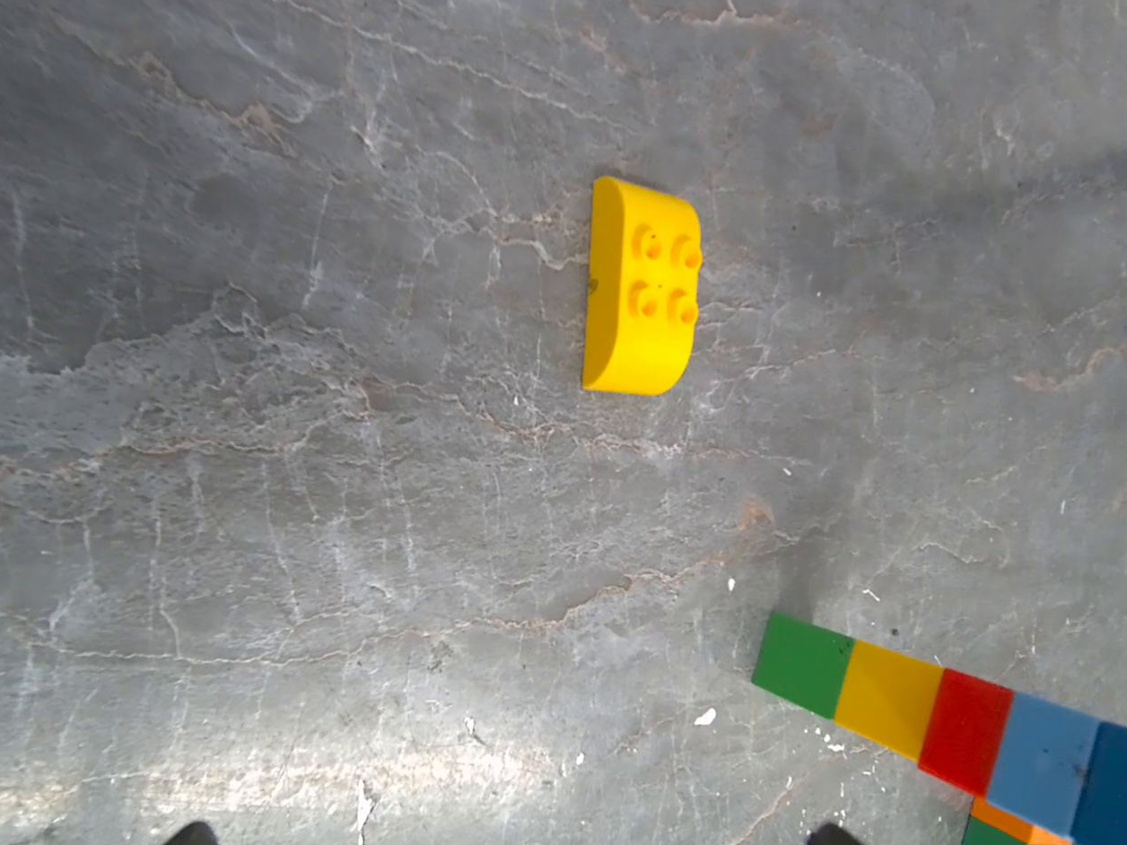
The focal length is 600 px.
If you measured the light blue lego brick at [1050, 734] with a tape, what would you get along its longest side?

~1.3 inches

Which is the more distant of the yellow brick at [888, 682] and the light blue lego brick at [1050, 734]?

The yellow brick

